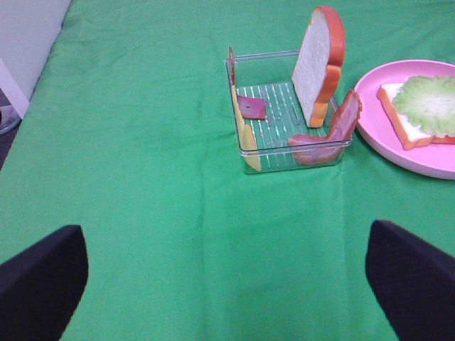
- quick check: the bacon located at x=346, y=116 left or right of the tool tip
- right
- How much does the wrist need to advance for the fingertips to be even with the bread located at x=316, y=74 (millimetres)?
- 351 mm
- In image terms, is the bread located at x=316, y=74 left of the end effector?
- nope
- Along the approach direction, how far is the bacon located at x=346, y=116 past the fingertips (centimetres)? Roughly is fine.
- 30 cm
